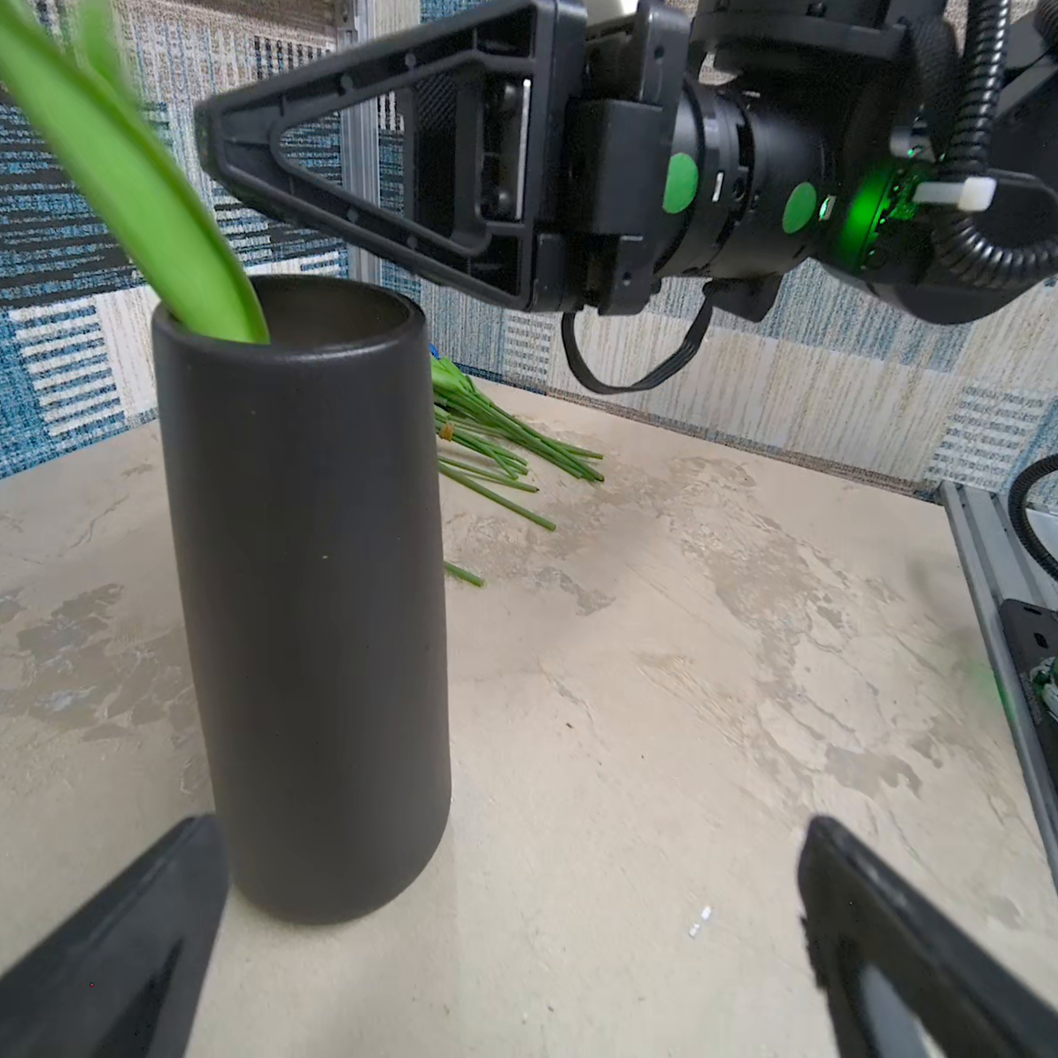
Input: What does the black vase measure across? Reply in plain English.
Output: 0.075 m
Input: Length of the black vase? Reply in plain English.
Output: That's around 0.215 m.
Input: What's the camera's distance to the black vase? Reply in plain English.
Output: Looks like 0.140 m.
